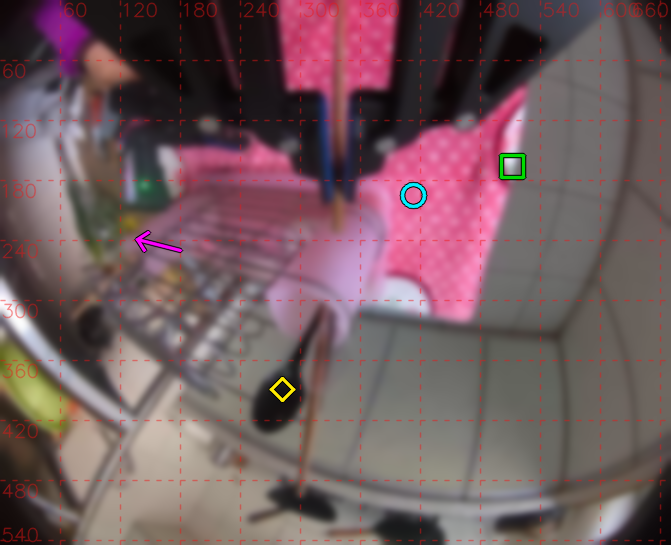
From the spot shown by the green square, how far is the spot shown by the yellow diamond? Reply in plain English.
A string stretched from the spot shown by the green square to the spot shown by the yellow diamond would measure 281 mm.
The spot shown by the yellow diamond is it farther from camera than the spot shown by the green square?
no
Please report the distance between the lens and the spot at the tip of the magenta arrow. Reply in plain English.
Measured from the camera, the spot at the tip of the magenta arrow is 220 mm away.
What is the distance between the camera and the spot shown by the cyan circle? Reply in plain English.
The distance between the camera and the spot shown by the cyan circle comes out to 262 mm.
